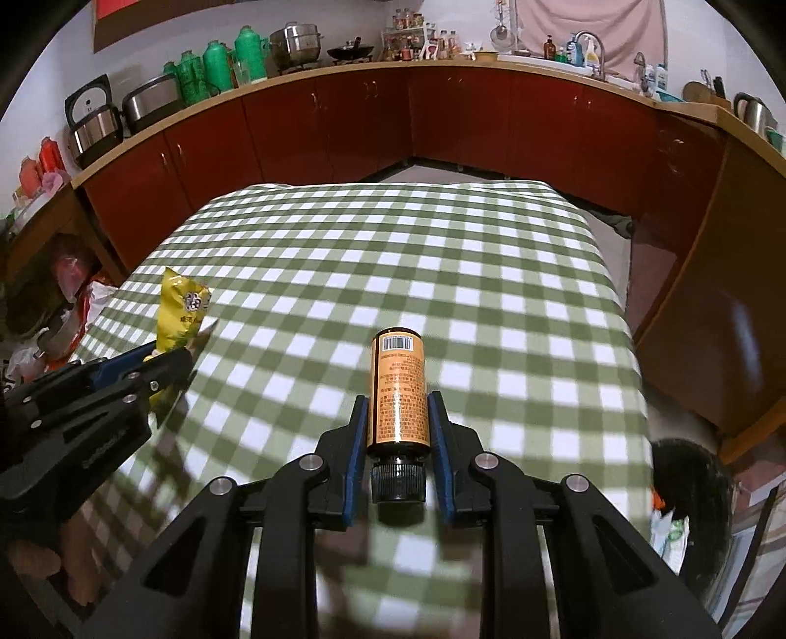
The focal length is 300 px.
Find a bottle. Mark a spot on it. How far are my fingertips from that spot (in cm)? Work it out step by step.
Where the fingertips would meet: pixel (400, 414), depth: about 12.9 cm
Bottle: pixel (397, 442), depth: about 9.6 cm
Ahead = object depth - fingertip depth = 9.6 - 12.9 = -3.3 cm
Right of the fingertips: about -0.1 cm
Down from the fingertips: about 0.1 cm
Distance = sqrt(ahead^2 + right^2 + down^2) = sqrt((-3.3)^2 + (-0.1)^2 + 0.1^2) = 3.3 cm
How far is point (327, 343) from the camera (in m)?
0.164
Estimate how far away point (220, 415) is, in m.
0.137
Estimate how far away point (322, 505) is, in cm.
6.5
